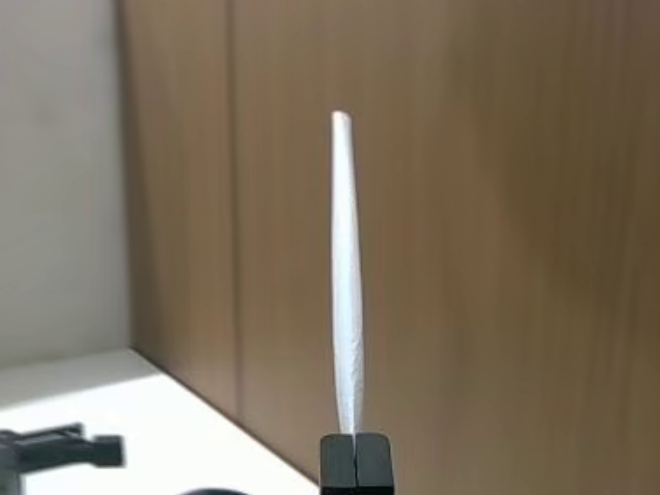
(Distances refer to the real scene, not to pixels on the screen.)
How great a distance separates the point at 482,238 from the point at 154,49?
18.56 inches

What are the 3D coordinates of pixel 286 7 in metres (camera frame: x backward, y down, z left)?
(-0.531, -0.180, 0.033)

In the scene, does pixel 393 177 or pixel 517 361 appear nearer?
pixel 517 361

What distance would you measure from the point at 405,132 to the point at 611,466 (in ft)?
0.749

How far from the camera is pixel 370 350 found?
49.4cm

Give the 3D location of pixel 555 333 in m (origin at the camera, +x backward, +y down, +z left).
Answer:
(-0.364, 0.046, -0.119)

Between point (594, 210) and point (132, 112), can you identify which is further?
point (132, 112)

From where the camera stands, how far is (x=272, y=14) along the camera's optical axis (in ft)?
1.799

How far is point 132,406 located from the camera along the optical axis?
716mm

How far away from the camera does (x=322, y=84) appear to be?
50.4 cm

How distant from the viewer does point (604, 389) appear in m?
0.344

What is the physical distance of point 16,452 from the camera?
36.8cm

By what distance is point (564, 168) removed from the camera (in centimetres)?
35.1

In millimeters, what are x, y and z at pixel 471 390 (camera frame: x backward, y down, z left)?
(-418, 88, -86)

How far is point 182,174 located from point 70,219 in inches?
12.18

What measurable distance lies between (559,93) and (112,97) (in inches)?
28.92

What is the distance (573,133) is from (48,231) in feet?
2.490

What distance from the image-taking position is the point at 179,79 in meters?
0.691

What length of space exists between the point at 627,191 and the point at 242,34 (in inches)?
14.59

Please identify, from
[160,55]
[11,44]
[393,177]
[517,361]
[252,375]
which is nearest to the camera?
[517,361]

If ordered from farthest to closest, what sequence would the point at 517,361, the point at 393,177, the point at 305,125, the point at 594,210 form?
the point at 305,125
the point at 393,177
the point at 517,361
the point at 594,210

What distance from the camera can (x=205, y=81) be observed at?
0.647 m

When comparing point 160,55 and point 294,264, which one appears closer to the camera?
point 294,264
